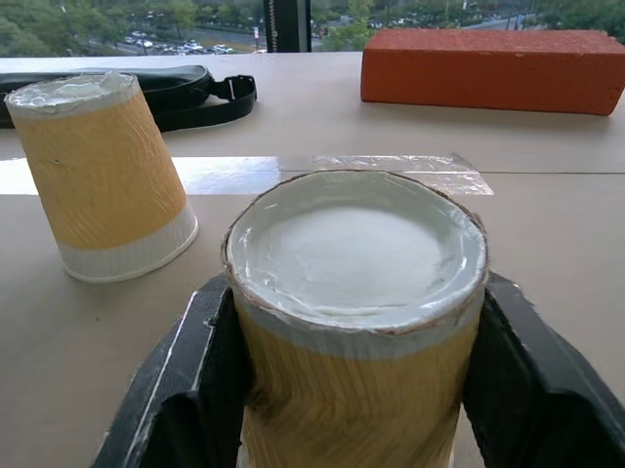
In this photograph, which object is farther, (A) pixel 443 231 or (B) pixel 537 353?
(A) pixel 443 231

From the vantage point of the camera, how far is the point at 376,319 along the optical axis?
61 millimetres

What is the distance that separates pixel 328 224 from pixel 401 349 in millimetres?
34

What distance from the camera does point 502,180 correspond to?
0.247 meters

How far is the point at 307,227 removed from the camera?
8.6 cm

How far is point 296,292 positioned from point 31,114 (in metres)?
0.140

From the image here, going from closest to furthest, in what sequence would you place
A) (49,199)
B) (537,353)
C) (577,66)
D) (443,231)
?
(537,353) < (443,231) < (49,199) < (577,66)

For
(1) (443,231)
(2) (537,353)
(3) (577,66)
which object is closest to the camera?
(2) (537,353)

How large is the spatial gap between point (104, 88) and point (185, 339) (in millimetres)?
137

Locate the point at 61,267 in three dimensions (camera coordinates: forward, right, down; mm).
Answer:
(187, -120, 16)

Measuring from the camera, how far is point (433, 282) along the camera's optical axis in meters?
0.070

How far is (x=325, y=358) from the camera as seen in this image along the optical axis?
0.203 feet

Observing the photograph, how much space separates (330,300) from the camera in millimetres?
67

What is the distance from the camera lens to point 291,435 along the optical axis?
0.074 metres

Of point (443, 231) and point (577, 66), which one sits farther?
point (577, 66)

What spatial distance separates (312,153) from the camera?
0.978ft

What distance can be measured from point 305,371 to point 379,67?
36.4 cm

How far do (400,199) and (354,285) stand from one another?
0.092 feet

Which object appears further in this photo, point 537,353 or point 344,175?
point 344,175

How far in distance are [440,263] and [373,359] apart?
0.025 metres

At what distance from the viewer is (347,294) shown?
0.069m

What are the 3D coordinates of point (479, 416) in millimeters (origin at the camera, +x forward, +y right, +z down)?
(73, 33, 35)

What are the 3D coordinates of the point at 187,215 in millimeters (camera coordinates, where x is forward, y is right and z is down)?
(200, -62, -9)
